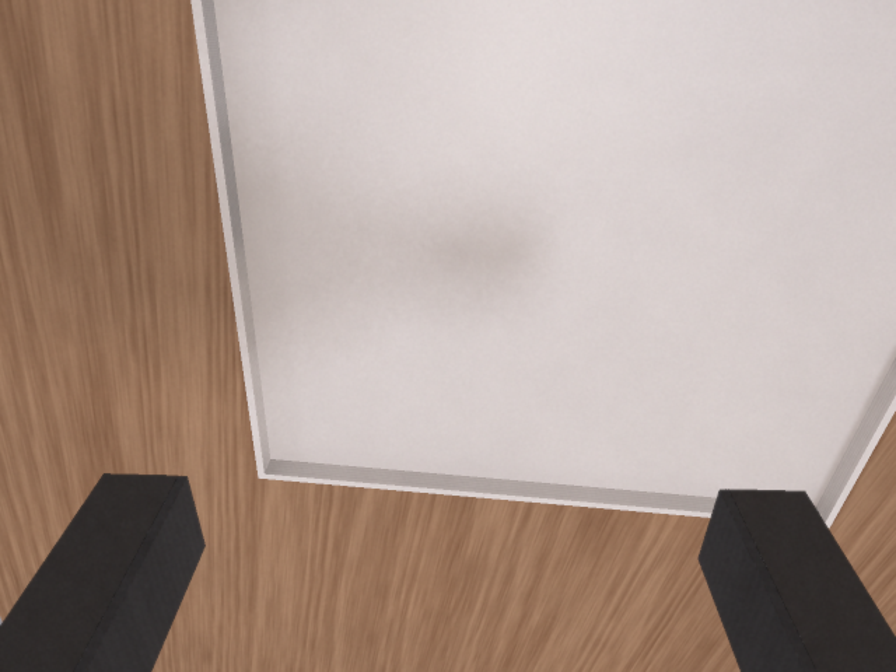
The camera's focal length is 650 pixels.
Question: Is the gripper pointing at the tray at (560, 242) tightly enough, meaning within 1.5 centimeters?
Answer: No.

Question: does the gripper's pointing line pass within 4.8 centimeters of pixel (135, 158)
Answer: No.

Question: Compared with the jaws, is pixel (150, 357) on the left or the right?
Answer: Left.

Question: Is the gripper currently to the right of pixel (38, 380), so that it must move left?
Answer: Yes.

